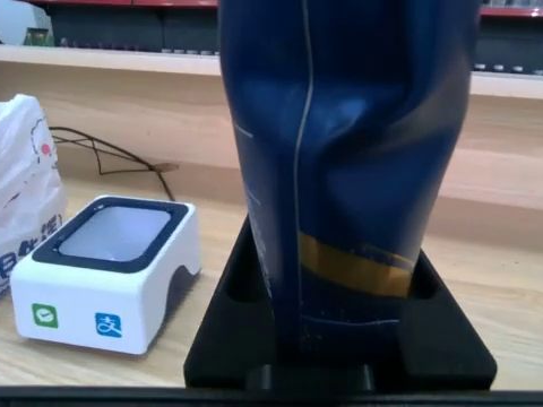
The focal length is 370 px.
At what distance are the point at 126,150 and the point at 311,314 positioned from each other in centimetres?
63.7

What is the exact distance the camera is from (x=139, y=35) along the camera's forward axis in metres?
2.048

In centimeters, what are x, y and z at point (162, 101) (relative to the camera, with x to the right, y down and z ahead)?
(-18.3, -17.1, 62.4)

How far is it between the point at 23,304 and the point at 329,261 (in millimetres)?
272

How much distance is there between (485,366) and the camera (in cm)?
6.3

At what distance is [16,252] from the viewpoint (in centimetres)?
31.6

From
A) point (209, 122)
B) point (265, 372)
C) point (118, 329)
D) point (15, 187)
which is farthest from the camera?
point (209, 122)

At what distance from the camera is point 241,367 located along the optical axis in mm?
64

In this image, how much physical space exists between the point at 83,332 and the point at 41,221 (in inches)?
5.62

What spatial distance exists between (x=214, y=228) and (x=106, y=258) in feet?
0.595

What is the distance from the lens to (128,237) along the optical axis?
0.285 meters

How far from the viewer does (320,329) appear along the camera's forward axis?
0.063m

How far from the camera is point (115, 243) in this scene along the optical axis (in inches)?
11.03

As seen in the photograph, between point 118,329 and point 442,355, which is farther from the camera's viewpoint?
point 118,329

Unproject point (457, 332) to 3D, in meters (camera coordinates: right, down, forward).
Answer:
(0.036, 0.025, 0.069)

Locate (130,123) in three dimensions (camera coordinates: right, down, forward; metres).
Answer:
(-0.249, -0.141, 0.662)

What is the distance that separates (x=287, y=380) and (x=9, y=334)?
30.2 cm

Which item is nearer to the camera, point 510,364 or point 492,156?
point 510,364

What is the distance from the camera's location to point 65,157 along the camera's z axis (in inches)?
26.18

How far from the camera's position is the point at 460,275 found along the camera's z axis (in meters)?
0.355

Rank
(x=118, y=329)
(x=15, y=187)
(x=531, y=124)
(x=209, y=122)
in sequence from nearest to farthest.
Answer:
(x=118, y=329)
(x=15, y=187)
(x=531, y=124)
(x=209, y=122)

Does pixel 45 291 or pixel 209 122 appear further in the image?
pixel 209 122

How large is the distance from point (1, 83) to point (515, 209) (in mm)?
901
